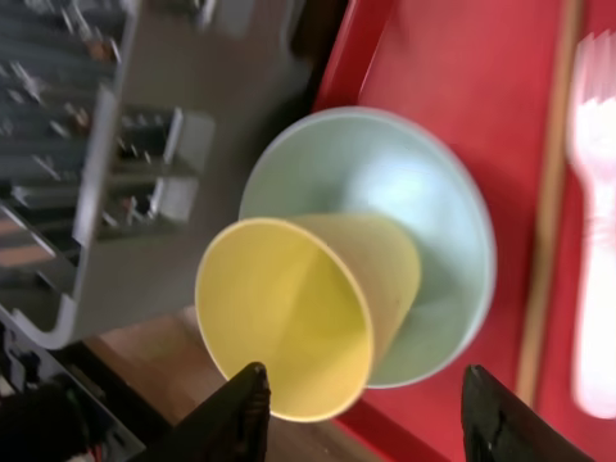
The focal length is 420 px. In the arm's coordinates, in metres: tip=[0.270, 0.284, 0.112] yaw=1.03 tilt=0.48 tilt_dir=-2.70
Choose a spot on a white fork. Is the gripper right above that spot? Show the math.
White fork: pixel (606, 231)
Going straight down, the gripper lands at: (459, 269)
Error right in the picture ≈ 0.059 m
Error up in the picture ≈ 0.022 m
Picture right, in the arm's axes = (cos(yaw), sin(yaw)) = (cos(1.03), sin(1.03)) = (0.515, 0.857)
Picture up, in the arm's axes = (-sin(yaw), cos(yaw)) = (-0.857, 0.515)
Move = error right × picture right + error up × picture up = 0.059 × (0.515, 0.857) + 0.022 × (-0.857, 0.515) = (0.012, 0.062) m
Goal = tip + move = (0.270, 0.284) + (0.012, 0.062) = (0.282, 0.346) m
Distance to move = √(0.012² + 0.062²) = 0.063 m
Lined up (within 0.02 m)? 0.063 ≥ 0.02, so no
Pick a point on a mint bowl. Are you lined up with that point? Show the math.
Mint bowl: pixel (433, 204)
Going straight down, the gripper lands at: (459, 269)
Error right in the picture ≈ -0.014 m
Error up in the picture ≈ 0.030 m
Picture right, in the arm's axes = (cos(yaw), sin(yaw)) = (cos(1.03), sin(1.03)) = (0.515, 0.857)
Picture up, in the arm's axes = (-sin(yaw), cos(yaw)) = (-0.857, 0.515)
Move = error right × picture right + error up × picture up = -0.014 × (0.515, 0.857) + 0.030 × (-0.857, 0.515) = (-0.033, 0.003) m
Goal = tip + move = (0.270, 0.284) + (-0.033, 0.003) = (0.237, 0.287) m
Distance to move = √((-0.033)² + 0.003²) = 0.033 m
Lined up (within 0.02 m)? 0.033 ≥ 0.02, so no
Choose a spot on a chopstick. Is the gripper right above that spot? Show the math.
Chopstick: pixel (548, 220)
Going straight down, the gripper lands at: (459, 269)
Error right in the picture ≈ 0.037 m
Error up in the picture ≈ 0.026 m
Picture right, in the arm's axes = (cos(yaw), sin(yaw)) = (cos(1.03), sin(1.03)) = (0.515, 0.857)
Picture up, in the arm's axes = (-sin(yaw), cos(yaw)) = (-0.857, 0.515)
Move = error right × picture right + error up × picture up = 0.037 × (0.515, 0.857) + 0.026 × (-0.857, 0.515) = (-0.003, 0.045) m
Goal = tip + move = (0.270, 0.284) + (-0.003, 0.045) = (0.267, 0.329) m
Distance to move = √((-0.003)² + 0.045²) = 0.045 m
Lined up (within 0.02 m)? 0.045 ≥ 0.02, so no
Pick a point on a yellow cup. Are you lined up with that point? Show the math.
Yellow cup: pixel (304, 315)
Going straight down, the gripper lands at: (459, 269)
Error right in the picture ≈ -0.063 m
Error up in the picture ≈ -0.021 m
Picture right, in the arm's axes = (cos(yaw), sin(yaw)) = (cos(1.03), sin(1.03)) = (0.515, 0.857)
Picture up, in the arm's axes = (-sin(yaw), cos(yaw)) = (-0.857, 0.515)
Move = error right × picture right + error up × picture up = -0.063 × (0.515, 0.857) + (-0.021) × (-0.857, 0.515) = (-0.014, -0.065) m
Goal = tip + move = (0.270, 0.284) + (-0.014, -0.065) = (0.256, 0.219) m
Distance to move = √((-0.014)² + (-0.065)²) = 0.066 m
Lined up (within 0.02 m)? 0.066 ≥ 0.02, so no
